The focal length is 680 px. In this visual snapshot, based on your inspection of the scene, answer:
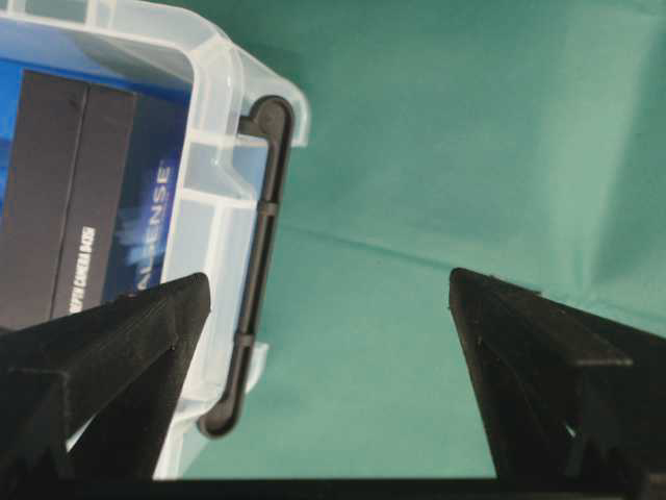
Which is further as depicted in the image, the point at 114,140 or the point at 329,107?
the point at 329,107

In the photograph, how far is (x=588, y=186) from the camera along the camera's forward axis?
0.37 m

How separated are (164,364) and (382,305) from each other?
0.27 meters

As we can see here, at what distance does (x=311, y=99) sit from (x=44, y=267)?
6.96 inches

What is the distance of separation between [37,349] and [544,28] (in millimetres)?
337

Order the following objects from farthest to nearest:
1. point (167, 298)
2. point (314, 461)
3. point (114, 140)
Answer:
1. point (314, 461)
2. point (114, 140)
3. point (167, 298)

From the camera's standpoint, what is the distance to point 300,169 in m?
0.40

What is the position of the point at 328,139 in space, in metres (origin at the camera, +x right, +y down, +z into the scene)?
(-0.001, -0.069, 0.391)

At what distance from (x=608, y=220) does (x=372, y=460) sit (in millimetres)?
195

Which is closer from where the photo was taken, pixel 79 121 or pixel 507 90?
pixel 79 121

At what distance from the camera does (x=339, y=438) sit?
0.41 metres

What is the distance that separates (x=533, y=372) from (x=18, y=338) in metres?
0.08

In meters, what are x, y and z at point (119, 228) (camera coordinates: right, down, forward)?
(-0.090, -0.013, 0.290)

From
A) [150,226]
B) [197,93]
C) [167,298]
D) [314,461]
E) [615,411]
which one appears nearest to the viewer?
[615,411]

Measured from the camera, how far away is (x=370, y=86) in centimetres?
38.3

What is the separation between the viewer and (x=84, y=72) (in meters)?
0.37

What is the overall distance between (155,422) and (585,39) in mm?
323

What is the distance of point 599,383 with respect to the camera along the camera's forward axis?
0.301 ft

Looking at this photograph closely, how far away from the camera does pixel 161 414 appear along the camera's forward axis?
13.4 cm

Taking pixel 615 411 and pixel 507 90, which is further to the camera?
pixel 507 90

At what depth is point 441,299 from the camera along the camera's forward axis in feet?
1.28

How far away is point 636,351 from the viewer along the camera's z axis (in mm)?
103

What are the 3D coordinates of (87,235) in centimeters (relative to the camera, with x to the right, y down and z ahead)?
(-10.3, -0.9, 28.7)
